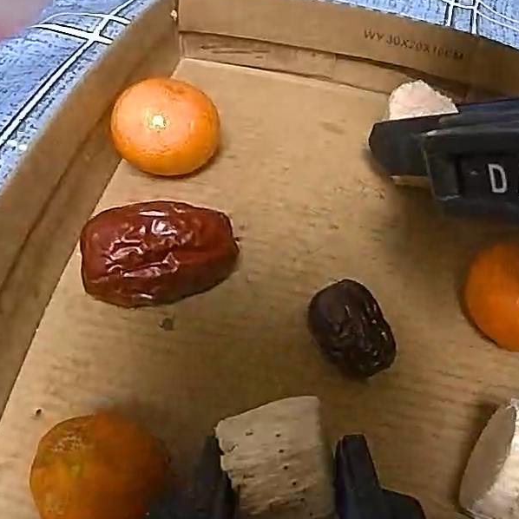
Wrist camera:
The width of the dark date at (349, 325) is 1.9 cm.
Measured from the camera, the shallow cardboard tray at (16, 351) is 13.5 cm away.
The distance from the camera to the dark date at (349, 325) is 13.6 cm.
